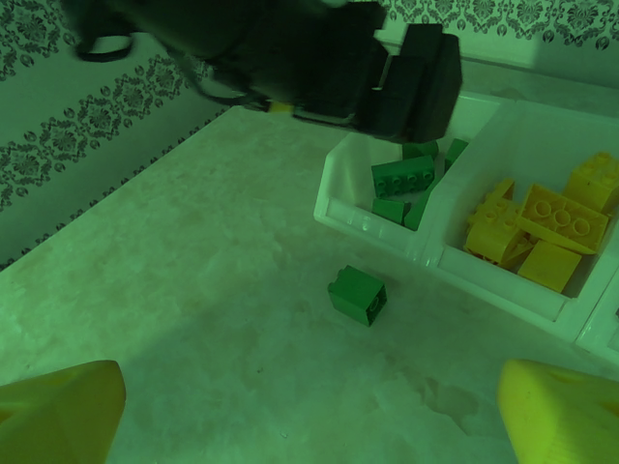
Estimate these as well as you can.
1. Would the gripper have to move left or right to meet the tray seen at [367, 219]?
In the photo, the tray seen at [367, 219] is found to the right of the gripper.
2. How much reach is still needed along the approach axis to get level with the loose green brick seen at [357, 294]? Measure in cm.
Measured along the approach axis, the fingertips are short of the loose green brick seen at [357, 294] by 19.8 cm.
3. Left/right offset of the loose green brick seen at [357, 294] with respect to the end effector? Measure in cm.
With respect to the gripper tips, the lateral displacement of the loose green brick seen at [357, 294] is 4.0 cm right.
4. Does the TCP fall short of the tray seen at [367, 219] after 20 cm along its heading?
Yes.
